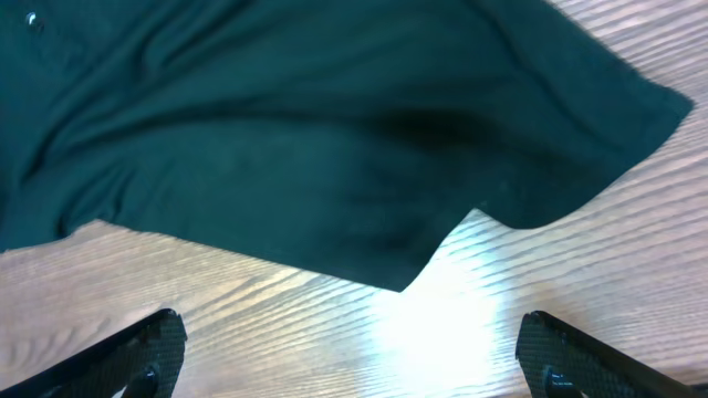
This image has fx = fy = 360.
[request] How big is the sideways gap from the hand to the black fabric seen at (291, 132), and which way in millimeters?
[reply] left: 45 mm
[request] Vertically, in the gripper's view, how far is the black fabric seen at (291, 132) from the jaws' center line in millimeters?
[reply] up: 5 mm
[request] I need the approach-axis distance from the fingertips to the black fabric seen at (291, 132). [millimeters]
[reply] approx. 189 mm
